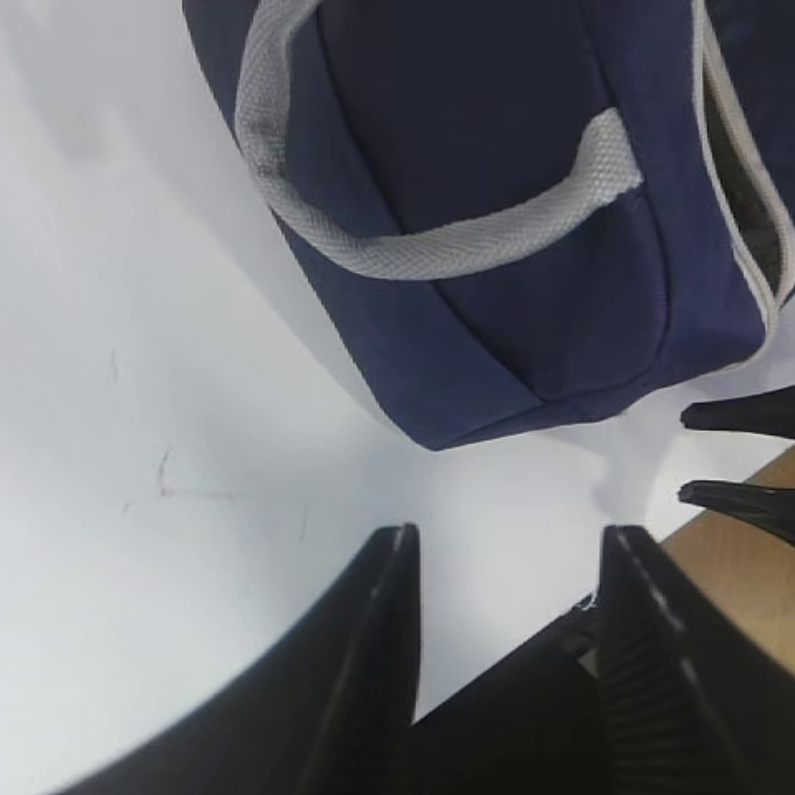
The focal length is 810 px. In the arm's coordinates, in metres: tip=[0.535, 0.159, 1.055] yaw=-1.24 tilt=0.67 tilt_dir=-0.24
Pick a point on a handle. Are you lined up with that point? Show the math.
Handle: at (491, 240)
Spot straight below the gripper: (269, 539)
Error right in the picture: about 0.032 m
Error up in the picture: about 0.086 m
Picture right, in the arm's axes = (cos(yaw), sin(yaw)) = (cos(-1.24), sin(-1.24)) = (0.325, -0.946)
Picture up, in the arm's axes = (-sin(yaw), cos(yaw)) = (0.946, 0.325)
Move = error right * picture right + error up * picture up = 0.032 * (0.325, -0.946) + 0.086 * (0.946, 0.325) = (0.092, -0.002) m
New position = tip + move = (0.535, 0.159) + (0.092, -0.002) = (0.627, 0.157) m
Length of the move = sqrt(0.092^2 + (-0.002)^2) = 0.092 m
Lined up (within 0.02 m)? 0.092 >= 0.02, so no
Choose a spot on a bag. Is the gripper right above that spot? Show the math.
Bag: at (554, 211)
Spot straight below the gripper: (269, 539)
Error right in the picture: about 0.041 m
Error up in the picture: about 0.089 m
Picture right, in the arm's axes = (cos(yaw), sin(yaw)) = (cos(-1.24), sin(-1.24)) = (0.325, -0.946)
Picture up, in the arm's axes = (-sin(yaw), cos(yaw)) = (0.946, 0.325)
Move = error right * picture right + error up * picture up = 0.041 * (0.325, -0.946) + 0.089 * (0.946, 0.325) = (0.098, -0.010) m
New position = tip + move = (0.535, 0.159) + (0.098, -0.010) = (0.633, 0.149) m
Length of the move = sqrt(0.098^2 + (-0.010)^2) = 0.099 m
Lined up (within 0.02 m)? 0.099 >= 0.02, so no
